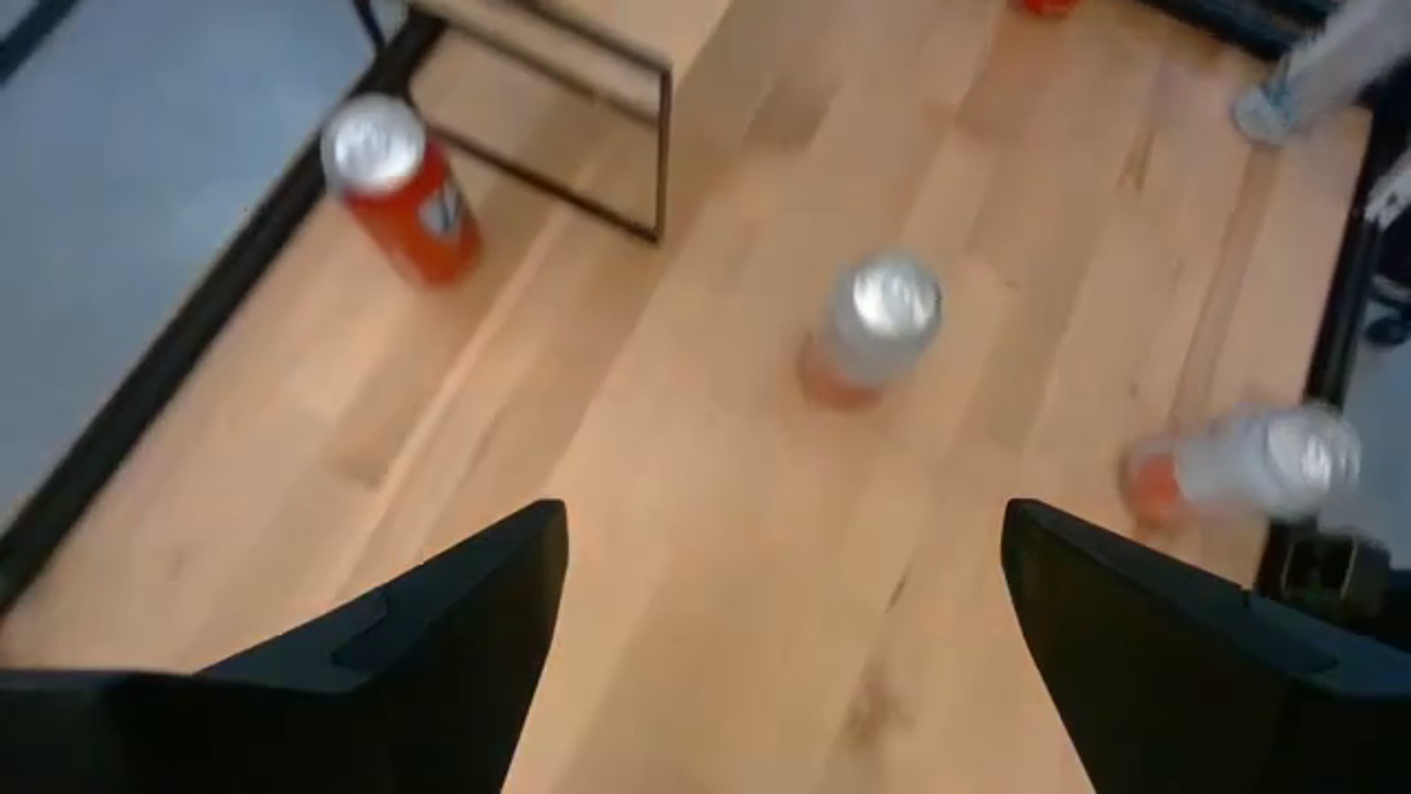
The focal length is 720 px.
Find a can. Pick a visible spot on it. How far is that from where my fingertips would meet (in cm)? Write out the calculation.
Where the fingertips would meet: pixel (778, 529), depth: about 11.0 cm
Can: pixel (384, 162), depth: about 38.0 cm
Ahead = object depth - fingertip depth = 38.0 - 11.0 = 27.0 cm
Right of the fingertips: about -18.5 cm
Down from the fingertips: about -14.9 cm
Straight-line distance = sqrt(ahead^2 + right^2 + down^2) = sqrt(27.0^2 + (-18.5)^2 + (-14.9)^2) = 36.0 cm
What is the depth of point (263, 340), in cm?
47.2
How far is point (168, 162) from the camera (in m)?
1.388
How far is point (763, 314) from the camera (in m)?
0.511
